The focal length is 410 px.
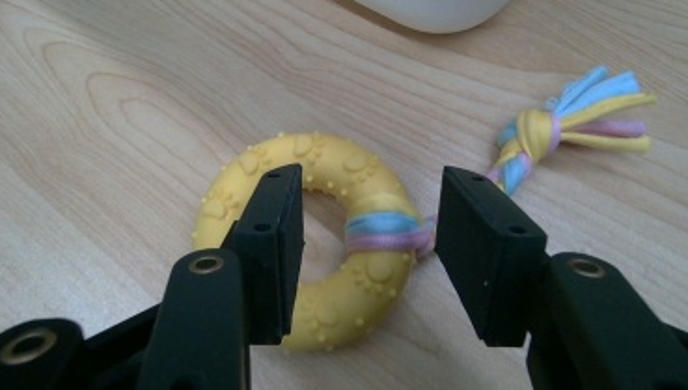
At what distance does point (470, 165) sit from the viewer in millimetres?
150

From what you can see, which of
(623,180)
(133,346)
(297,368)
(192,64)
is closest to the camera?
(133,346)

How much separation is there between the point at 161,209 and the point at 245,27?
0.088m

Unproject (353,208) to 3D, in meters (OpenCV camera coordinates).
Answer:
(0.003, 0.004, 0.124)

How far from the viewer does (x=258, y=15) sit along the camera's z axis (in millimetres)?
178

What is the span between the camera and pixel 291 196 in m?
0.089

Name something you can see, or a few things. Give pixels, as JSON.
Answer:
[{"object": "yellow ring toy", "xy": [312, 249]}]

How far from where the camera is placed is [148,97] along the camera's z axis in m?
0.163

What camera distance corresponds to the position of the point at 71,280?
5.35 inches

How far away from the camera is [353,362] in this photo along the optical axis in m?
0.126

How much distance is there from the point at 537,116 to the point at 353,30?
85 mm

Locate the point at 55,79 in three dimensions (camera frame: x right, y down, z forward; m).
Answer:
(-0.122, -0.049, 0.167)

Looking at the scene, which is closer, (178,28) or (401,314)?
(401,314)

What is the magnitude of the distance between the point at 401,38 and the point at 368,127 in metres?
0.047

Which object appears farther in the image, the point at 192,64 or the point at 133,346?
the point at 192,64

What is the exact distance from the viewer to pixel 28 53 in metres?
0.172

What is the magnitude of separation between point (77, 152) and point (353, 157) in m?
0.109

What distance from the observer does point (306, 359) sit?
0.127m
